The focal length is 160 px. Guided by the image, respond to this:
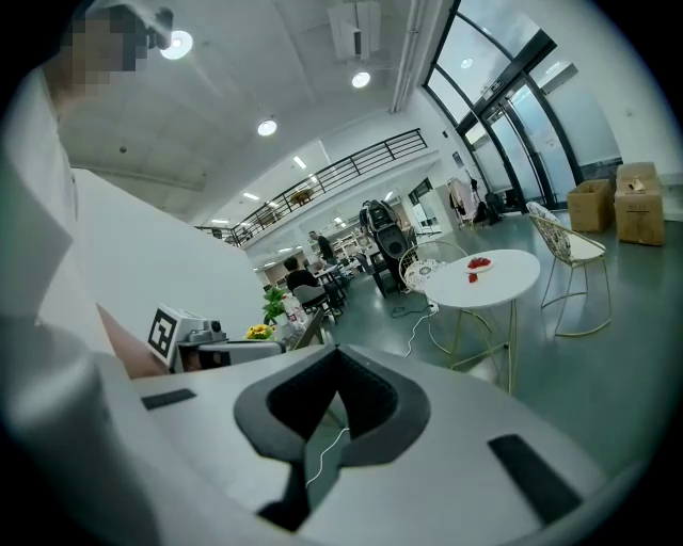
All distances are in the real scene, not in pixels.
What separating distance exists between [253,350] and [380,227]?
2062 millimetres

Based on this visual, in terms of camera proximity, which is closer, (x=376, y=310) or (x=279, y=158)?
(x=376, y=310)

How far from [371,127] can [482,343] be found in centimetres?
625.6

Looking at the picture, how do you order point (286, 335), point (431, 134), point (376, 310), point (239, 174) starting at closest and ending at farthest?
1. point (286, 335)
2. point (376, 310)
3. point (431, 134)
4. point (239, 174)

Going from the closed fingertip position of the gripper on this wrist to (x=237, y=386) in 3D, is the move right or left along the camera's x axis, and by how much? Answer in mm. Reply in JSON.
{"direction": "left", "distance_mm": 33}

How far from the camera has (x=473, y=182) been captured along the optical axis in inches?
122.55

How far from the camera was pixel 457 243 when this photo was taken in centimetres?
335.0

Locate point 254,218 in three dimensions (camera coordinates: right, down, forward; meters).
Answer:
(-3.227, -1.916, 5.503)

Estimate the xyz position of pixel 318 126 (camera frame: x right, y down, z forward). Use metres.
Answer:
(-0.689, -4.438, 4.039)

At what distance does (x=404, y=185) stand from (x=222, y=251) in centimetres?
581.8

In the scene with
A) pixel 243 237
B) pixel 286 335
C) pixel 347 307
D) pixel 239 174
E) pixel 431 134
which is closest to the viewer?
pixel 286 335

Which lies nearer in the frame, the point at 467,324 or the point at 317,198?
the point at 467,324

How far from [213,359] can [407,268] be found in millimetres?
1358

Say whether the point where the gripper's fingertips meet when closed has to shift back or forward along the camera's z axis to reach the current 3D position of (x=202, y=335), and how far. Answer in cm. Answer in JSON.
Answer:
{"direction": "forward", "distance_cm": 6.5}

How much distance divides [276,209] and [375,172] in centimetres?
350.7

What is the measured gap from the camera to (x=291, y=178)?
507.5 centimetres

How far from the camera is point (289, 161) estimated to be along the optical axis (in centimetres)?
484.2

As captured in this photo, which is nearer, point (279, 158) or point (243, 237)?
point (279, 158)

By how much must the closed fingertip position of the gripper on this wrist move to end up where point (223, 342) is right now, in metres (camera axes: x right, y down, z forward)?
(-0.161, 0.053, 0.085)

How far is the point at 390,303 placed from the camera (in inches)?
90.39

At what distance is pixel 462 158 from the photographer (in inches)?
126.51

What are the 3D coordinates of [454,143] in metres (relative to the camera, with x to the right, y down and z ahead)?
(3.095, -3.444, 3.214)

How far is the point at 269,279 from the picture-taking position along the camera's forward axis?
5789 mm

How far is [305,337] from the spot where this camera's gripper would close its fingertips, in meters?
0.90

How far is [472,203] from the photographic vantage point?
3408 mm

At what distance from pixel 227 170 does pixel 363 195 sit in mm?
4628

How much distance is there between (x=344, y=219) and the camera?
5.34 metres
